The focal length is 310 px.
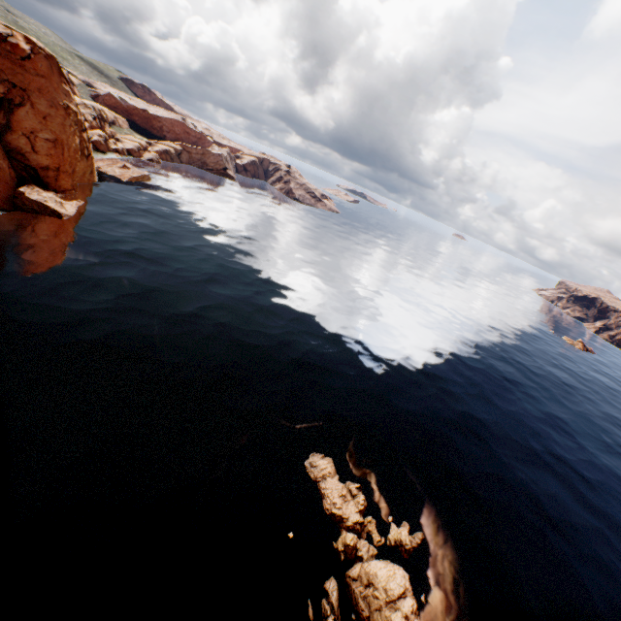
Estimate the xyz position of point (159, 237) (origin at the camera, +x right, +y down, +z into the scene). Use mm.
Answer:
(-24418, -11856, 50250)

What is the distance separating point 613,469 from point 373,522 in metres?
40.9

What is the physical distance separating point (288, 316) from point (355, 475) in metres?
23.3

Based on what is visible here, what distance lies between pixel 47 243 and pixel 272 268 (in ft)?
103

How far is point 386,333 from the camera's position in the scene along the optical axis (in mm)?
51312

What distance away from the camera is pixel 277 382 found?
103 feet

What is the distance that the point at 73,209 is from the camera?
47.1m

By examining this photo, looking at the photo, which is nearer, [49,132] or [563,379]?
[49,132]

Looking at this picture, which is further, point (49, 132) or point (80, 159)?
point (80, 159)

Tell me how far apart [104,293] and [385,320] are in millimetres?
42250

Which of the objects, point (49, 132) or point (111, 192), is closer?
point (49, 132)

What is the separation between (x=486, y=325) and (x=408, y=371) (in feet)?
152

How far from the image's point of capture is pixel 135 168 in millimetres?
74000

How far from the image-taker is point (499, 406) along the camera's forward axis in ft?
146

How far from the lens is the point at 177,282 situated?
40.3m

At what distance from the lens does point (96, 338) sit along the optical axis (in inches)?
1075

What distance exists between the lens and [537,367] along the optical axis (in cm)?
6488

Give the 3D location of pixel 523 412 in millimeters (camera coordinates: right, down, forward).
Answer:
(31082, 14939, 45312)

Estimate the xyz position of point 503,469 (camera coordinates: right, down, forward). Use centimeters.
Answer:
(2032, 1673, 3275)

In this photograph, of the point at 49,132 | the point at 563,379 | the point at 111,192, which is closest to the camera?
the point at 49,132

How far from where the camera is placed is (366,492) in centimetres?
2425

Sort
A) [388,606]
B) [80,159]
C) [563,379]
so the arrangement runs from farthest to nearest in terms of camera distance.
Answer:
[563,379], [80,159], [388,606]

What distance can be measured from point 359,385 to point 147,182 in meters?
70.1
